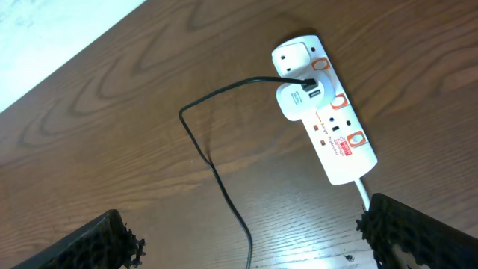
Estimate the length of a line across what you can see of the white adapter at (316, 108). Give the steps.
Physical span ≈ 20.8 cm
Edges: (285, 43), (352, 180)
Span in the image = √((352 - 285)² + (180 - 43)²) = 153 px
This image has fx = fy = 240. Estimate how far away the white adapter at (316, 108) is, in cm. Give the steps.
Distance = focal length × physical span / span in the image = 240 × 20.8 / 153 = 32.6 cm
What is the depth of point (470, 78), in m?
0.293
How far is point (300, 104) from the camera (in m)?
0.308
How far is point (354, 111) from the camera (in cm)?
33.7
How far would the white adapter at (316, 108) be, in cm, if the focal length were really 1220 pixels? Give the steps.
Distance = focal length × physical span / span in the image = 1220 × 20.8 / 153 = 165.9 cm
